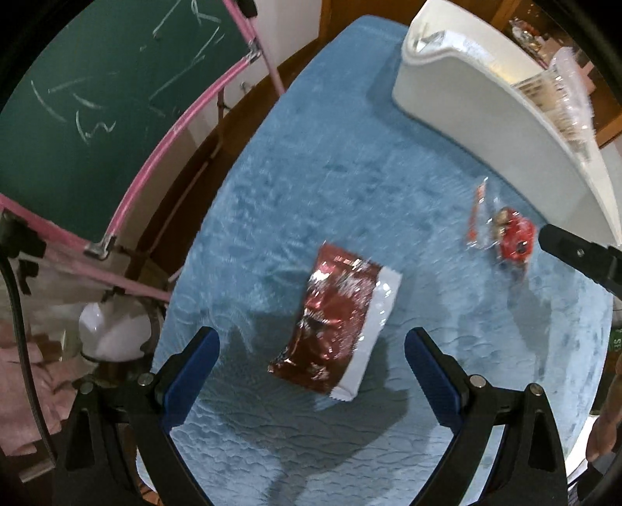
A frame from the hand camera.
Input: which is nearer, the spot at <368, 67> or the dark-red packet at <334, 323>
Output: The dark-red packet at <334, 323>
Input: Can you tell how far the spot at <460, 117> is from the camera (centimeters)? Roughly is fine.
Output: 13 cm
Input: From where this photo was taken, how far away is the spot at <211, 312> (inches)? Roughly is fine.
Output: 5 in
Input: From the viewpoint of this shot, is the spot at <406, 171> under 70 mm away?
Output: No
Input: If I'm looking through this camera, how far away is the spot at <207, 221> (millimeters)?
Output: 145 mm
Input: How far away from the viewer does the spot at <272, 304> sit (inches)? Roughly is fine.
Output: 5 in
